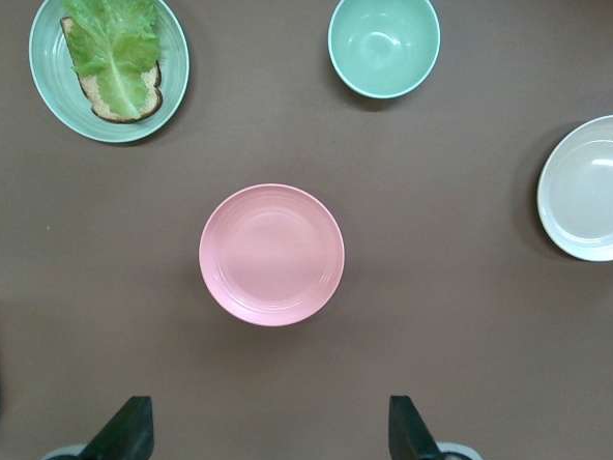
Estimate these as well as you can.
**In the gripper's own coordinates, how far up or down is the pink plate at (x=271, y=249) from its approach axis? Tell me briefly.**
A correction of 3.2 cm up.

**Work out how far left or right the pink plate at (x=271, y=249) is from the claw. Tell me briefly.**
2.7 cm left or so.

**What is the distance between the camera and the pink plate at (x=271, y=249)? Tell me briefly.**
Somewhere near 57.0 cm.

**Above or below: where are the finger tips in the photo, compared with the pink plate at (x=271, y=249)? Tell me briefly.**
The finger tips appear below the pink plate at (x=271, y=249) in the photo.

